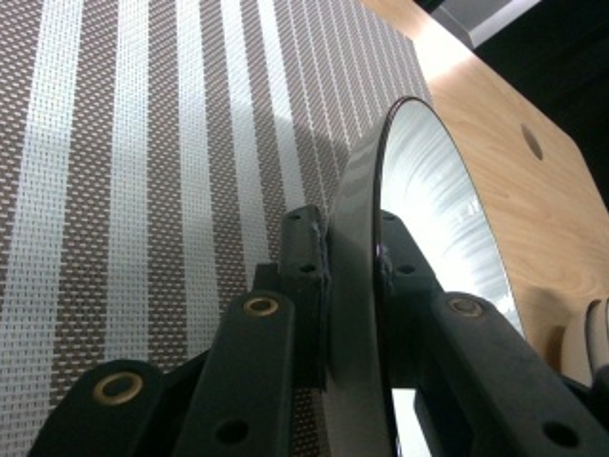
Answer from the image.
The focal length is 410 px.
1. Let me know the depth of the surface at <109, 39>. Reply in plain English.
Roughly 142 mm.
2. Along the viewing direction, how far away is the surface at <276, 39>? Reply in plain English.
That's 210 mm.
3. I'd like the distance from the camera to the surface at <122, 153>. Reply in plain English.
I'd estimate 129 mm.
4. Which one is closer to the lens, the surface at <48, 158> or the surface at <326, 145>, in this image? Reply in plain English.
The surface at <48, 158>, I think.
5. Tell me how far into the scene the surface at <212, 238> sits, measured from the camera. Reply in plain English.
It's 139 mm away.
6. Give me the depth of the surface at <566, 71>. Reply in plain English.
Somewhere near 1389 mm.
